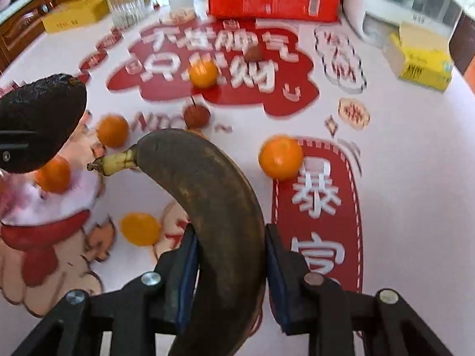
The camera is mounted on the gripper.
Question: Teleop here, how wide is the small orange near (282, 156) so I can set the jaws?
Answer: The span of the small orange near (282, 156) from edge to edge is 4.3 centimeters.

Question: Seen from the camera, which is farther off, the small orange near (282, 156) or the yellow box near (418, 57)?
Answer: Looking at the small orange near (282, 156) and the yellow box near (418, 57), the one further back is the yellow box.

